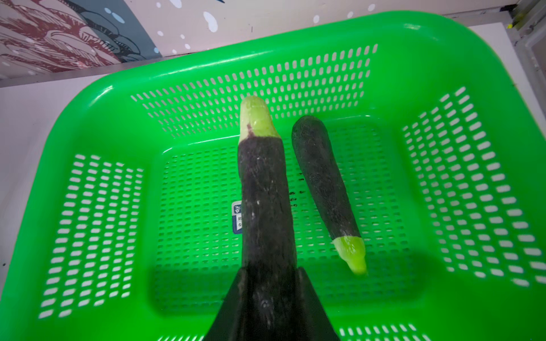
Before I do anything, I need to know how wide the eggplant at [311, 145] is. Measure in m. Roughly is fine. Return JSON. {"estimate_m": 0.03}
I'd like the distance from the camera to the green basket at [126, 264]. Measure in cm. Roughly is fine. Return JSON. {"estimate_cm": 21}
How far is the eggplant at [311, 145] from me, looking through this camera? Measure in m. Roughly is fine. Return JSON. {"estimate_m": 0.20}
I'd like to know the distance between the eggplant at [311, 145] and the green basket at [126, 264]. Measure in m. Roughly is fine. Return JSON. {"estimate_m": 0.23}
